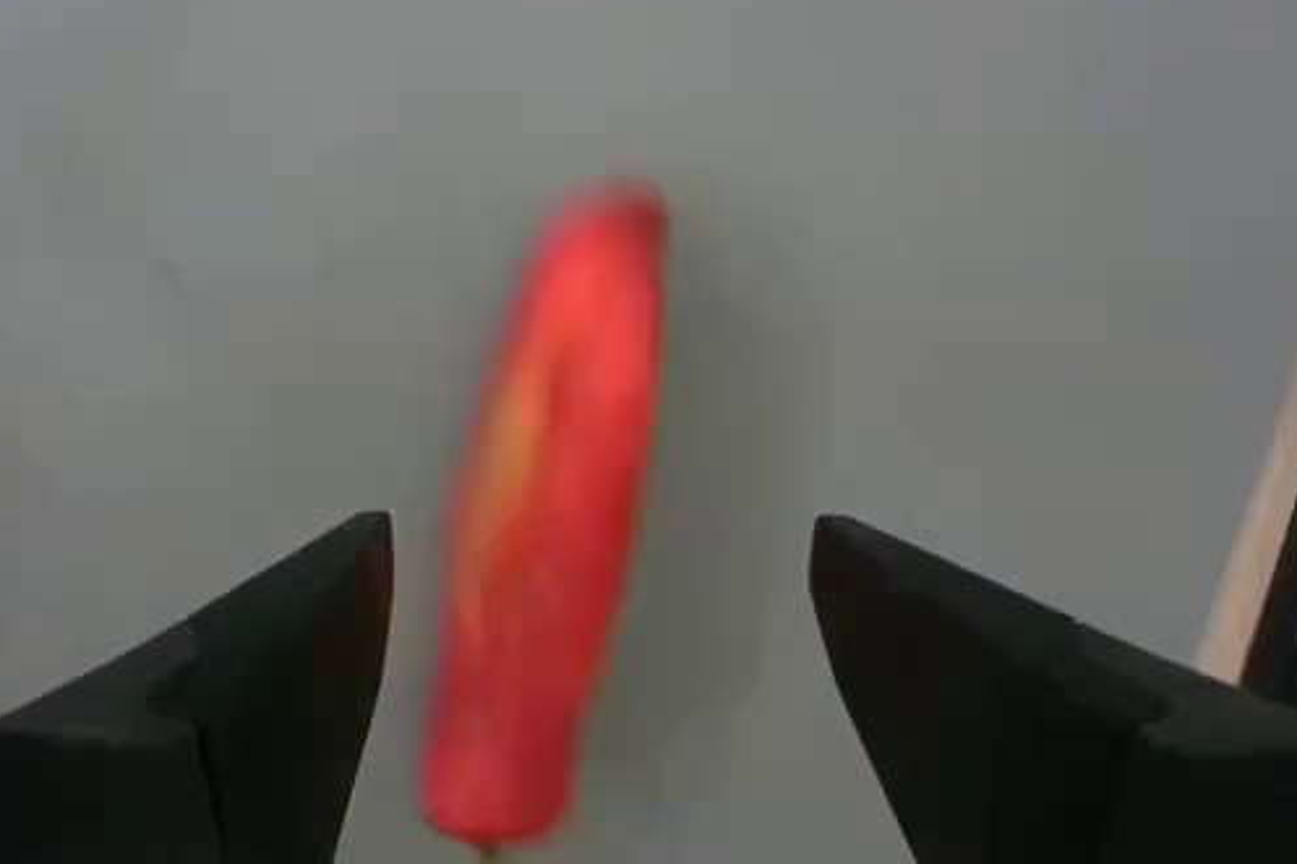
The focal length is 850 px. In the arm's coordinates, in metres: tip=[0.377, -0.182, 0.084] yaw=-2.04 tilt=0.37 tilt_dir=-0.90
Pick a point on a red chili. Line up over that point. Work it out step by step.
Red chili: pixel (546, 512)
Spot straight below the gripper: (556, 512)
Error right in the image ~ -0.001 m
Error up in the image ~ 0.000 m
Image right, in the arm's axes = (cos(yaw), sin(yaw)) = (cos(-2.04), sin(-2.04)) = (-0.452, -0.892)
Image up, in the arm's axes = (-sin(yaw), cos(yaw)) = (0.892, -0.452)
Move = error right * image right + error up * image up = -0.001 * (-0.452, -0.892) + 0.000 * (0.892, -0.452) = (0.000, 0.001) m
Target = tip + move = (0.377, -0.182) + (0.000, 0.001) = (0.377, -0.181) m
Length of the move = sqrt(0.000**2 + 0.001**2) = 0.001 m
Already lined up (within 0.02 m)? 0.001 < 0.02, so yes
